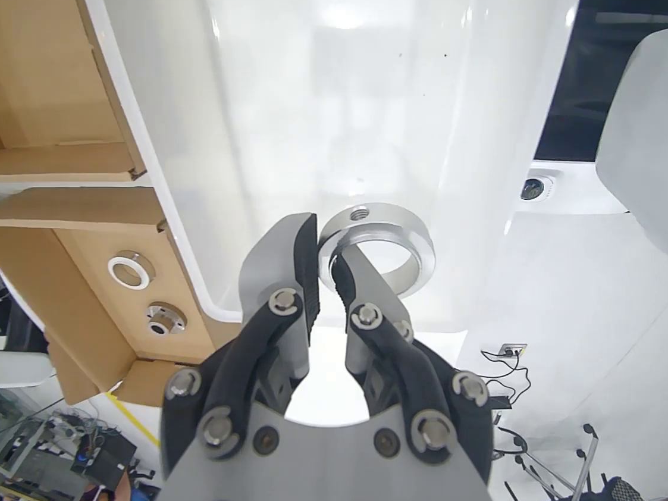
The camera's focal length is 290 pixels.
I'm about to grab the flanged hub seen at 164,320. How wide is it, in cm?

To grasp the flanged hub seen at 164,320, the gripper must open about 4.5 cm.

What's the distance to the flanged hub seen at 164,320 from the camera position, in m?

From the lens, the flanged hub seen at 164,320 is about 0.365 m away.

